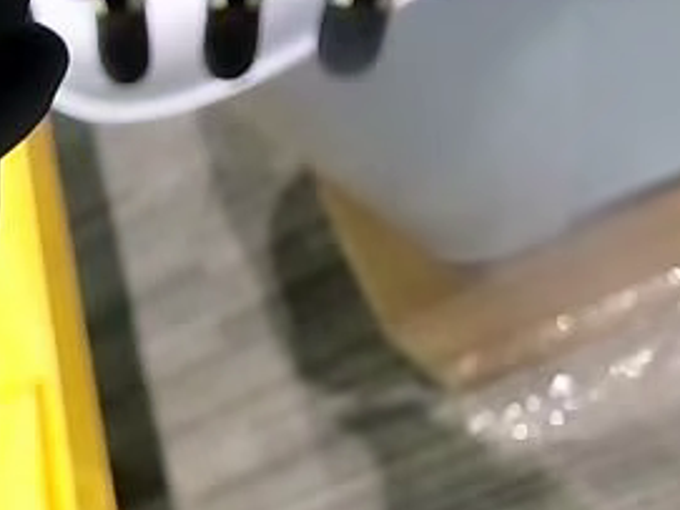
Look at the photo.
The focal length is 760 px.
With point x=550, y=239 set to zero depth, point x=129, y=219 sits at 22.9 centimeters.
